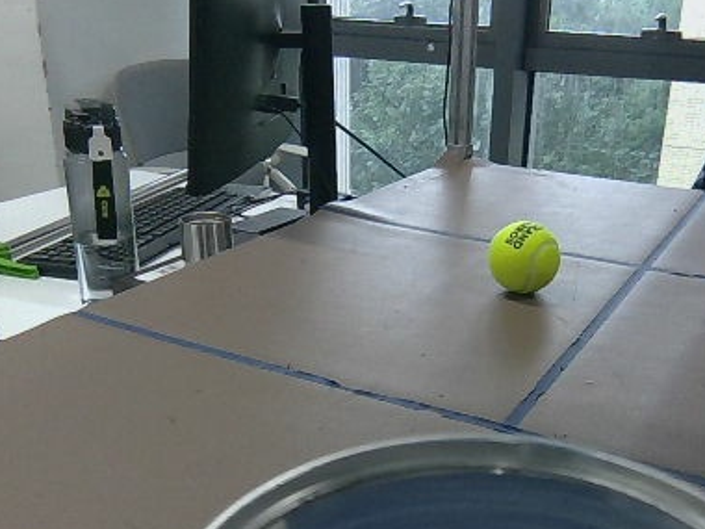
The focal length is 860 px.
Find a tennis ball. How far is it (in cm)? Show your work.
Pixel: (525, 253)
Opposite edges: (488, 258), (559, 258)
Size in pixels = 559 - 488 = 71 px
True size ~ 6.4 cm
Distance = focal length * true size / size in pixels = 860 * 6.4 / 71 = 77.5 cm
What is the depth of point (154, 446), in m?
0.540
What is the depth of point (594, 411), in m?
0.602
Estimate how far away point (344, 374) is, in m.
0.644
